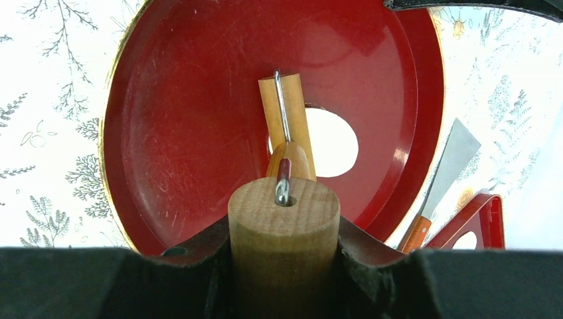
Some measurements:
The distance between the lens and the dough seen at column 332, row 141 is 0.25 m.
The estimated depth of the rolling pin seen at column 295, row 113 from the camera is 0.21 m.
Between the point at column 180, row 255 and the point at column 31, row 284, the nearer to the camera turns out to be the point at column 31, row 284.
